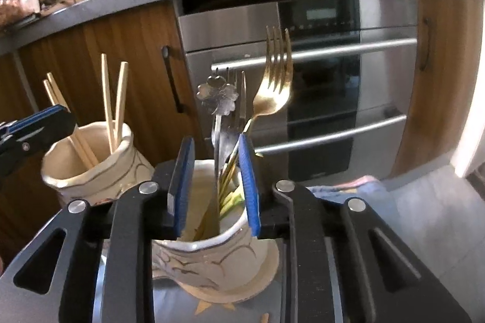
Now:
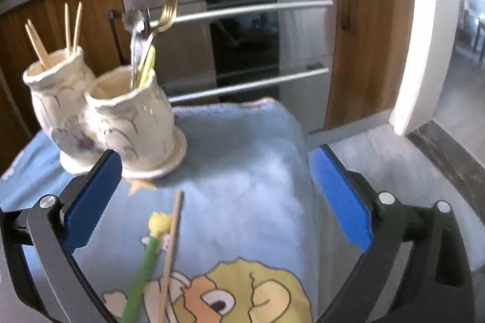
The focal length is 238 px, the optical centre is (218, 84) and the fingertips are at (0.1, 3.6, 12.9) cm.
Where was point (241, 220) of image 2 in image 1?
out of view
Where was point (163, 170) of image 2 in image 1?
[247, 294]
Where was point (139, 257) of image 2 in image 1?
out of view
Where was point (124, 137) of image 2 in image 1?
[204, 278]
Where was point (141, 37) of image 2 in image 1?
[229, 129]
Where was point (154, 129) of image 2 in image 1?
[246, 261]
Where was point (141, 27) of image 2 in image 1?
[228, 109]
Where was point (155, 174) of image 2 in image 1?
[236, 300]
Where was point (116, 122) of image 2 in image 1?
[194, 265]
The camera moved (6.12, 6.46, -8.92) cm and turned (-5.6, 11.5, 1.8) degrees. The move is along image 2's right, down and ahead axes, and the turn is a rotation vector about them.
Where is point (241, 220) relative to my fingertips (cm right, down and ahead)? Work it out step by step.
Same point in image 1: out of view, so can't triangulate
Estimated depth: about 20.4 cm
Right of the camera: about 2.3 cm
Down from the camera: about 13.2 cm
From the fingertips = (right, down, depth) - fingertips = (2.3, 13.2, 20.4) - (0.1, 3.6, 12.9) = (2.2, 9.6, 7.5) cm
If I closed now, would that point be between the fingertips? no
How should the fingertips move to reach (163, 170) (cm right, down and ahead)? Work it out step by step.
Same point in image 1: (247, 294)
Lens distortion: too large to triangulate
Estimated depth: about 24.8 cm
Right of the camera: about -6.0 cm
Down from the camera: about 9.6 cm
From the fingertips = (right, down, depth) - fingertips = (-6.0, 9.6, 24.8) - (0.1, 3.6, 12.9) = (-6.1, 6.0, 11.9) cm
If I closed now, would that point be between the fingertips? no
